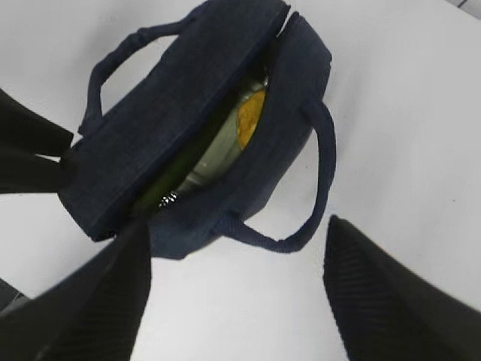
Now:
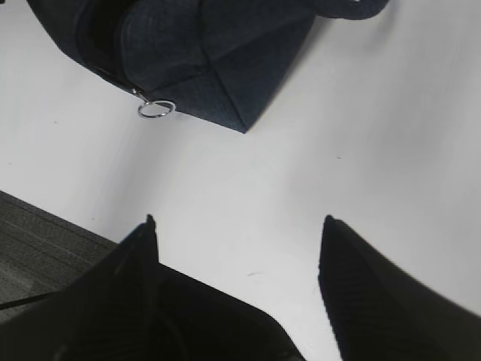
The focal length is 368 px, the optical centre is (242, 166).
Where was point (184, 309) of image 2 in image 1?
out of view
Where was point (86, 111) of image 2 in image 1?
[52, 199]
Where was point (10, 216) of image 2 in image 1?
out of view
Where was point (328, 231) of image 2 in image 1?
on the gripper
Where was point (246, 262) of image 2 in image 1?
out of view
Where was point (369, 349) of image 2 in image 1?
on the gripper
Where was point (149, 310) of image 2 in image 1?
on the gripper
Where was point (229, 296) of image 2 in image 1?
out of view
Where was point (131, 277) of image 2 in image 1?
on the gripper
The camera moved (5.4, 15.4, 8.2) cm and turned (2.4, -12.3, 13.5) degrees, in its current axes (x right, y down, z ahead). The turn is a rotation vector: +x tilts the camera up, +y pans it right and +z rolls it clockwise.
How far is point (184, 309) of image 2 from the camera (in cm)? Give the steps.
Match in image 1: out of view, so can't triangulate
Depth by eye ≈ 31.9 cm
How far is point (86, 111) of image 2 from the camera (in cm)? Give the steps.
Match in image 1: (52, 199)
Lens distortion: small
Without the rotation = (52, 199) rotated by (-2.4, 12.3, -13.5) degrees = (155, 243)
Shift in y = 243 - 111 = 132 px
Pixels from centre = 243 - 166 = 77 px
Depth = (focal length * move down - pixels from centre * move ahead) / shift = (368 * 15.4 - 77 * 8.2) / 132 = (5667.2 - 631.4) / 132 = 5035.8 / 132 = 38.1 cm
